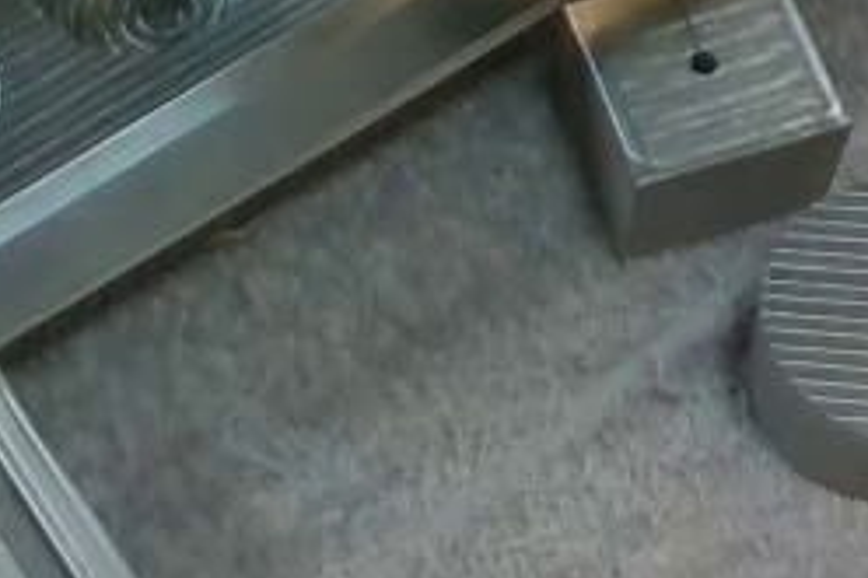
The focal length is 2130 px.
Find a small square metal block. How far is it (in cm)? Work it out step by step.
Pixel: (694, 85)
Endpoints: (583, 140), (819, 64)
Apparent size = √((819 - 583)² + (140 - 64)²) = 248 px
Real size ≈ 4.3 cm
Distance from the camera = focal length · real size / apparent size = 2130 · 4.3 / 248 = 36.9 cm
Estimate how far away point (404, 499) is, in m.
0.379
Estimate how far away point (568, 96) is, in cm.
39.7
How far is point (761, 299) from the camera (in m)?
0.359
